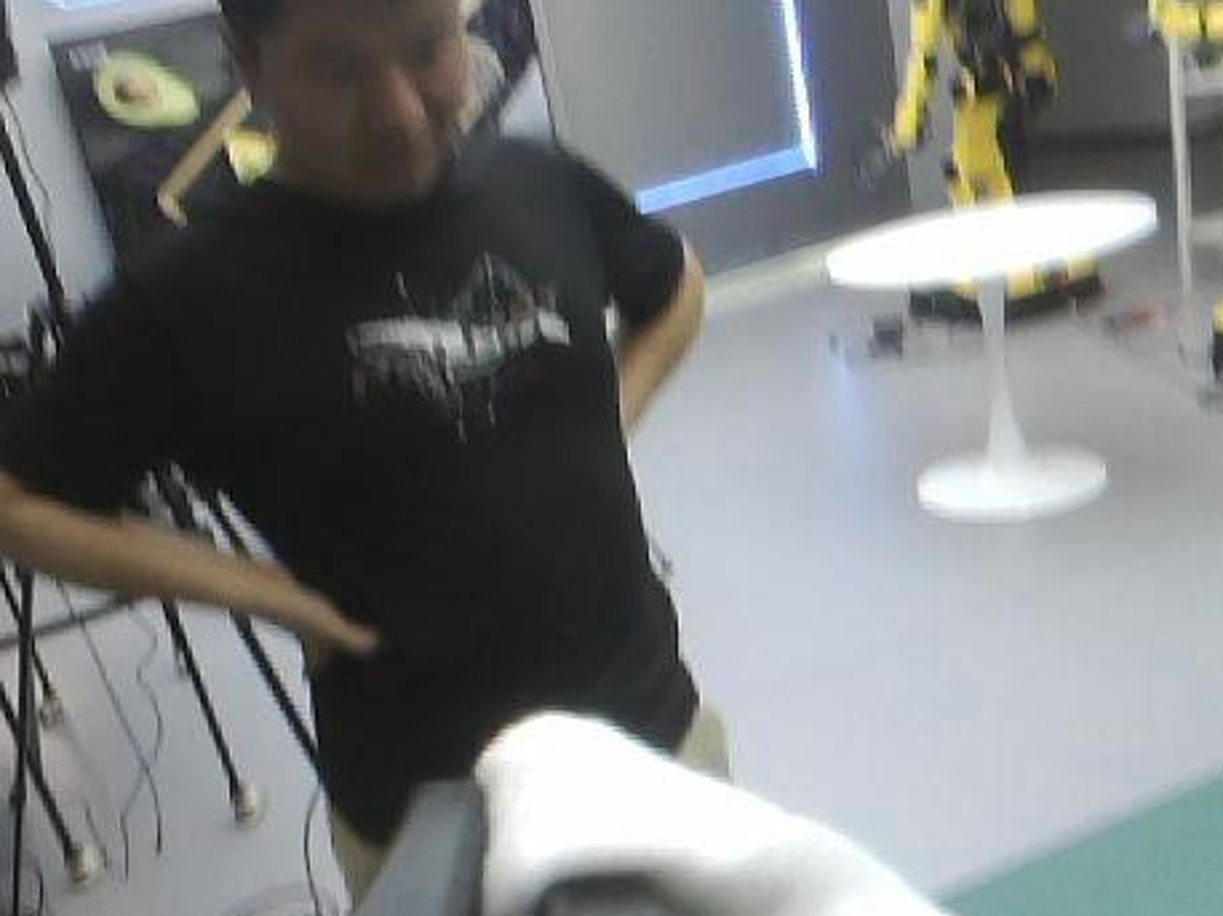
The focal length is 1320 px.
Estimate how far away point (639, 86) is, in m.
4.526
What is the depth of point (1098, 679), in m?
2.473
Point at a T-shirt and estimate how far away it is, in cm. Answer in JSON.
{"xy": [391, 380], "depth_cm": 96.2}
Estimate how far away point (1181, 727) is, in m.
2.277
